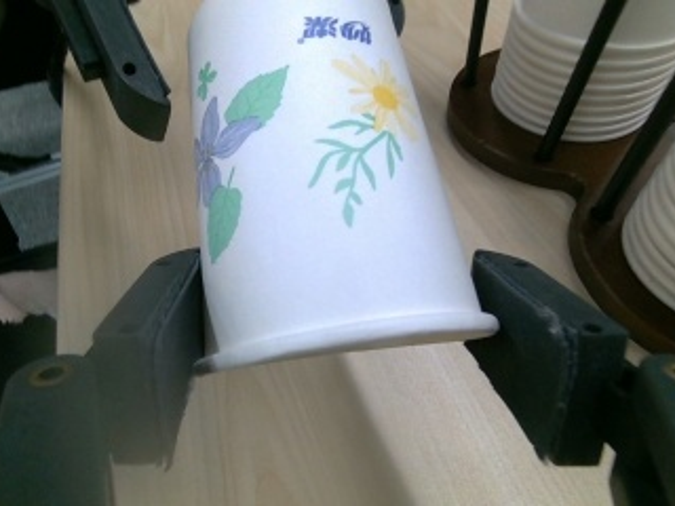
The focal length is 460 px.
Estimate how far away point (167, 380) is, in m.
0.064
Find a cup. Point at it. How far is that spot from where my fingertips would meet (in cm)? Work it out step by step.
Where the fingertips would meet: pixel (332, 279), depth: about 11.2 cm
Cup: pixel (336, 273), depth: about 6.0 cm
Ahead = object depth - fingertip depth = 6.0 - 11.2 = -5.2 cm
Right of the fingertips: about -0.4 cm
Down from the fingertips: about -0.4 cm
Total distance = sqrt(ahead^2 + right^2 + down^2) = sqrt((-5.2)^2 + (-0.4)^2 + (-0.4)^2) = 5.2 cm
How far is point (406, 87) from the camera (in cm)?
8.1
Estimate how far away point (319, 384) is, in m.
0.168
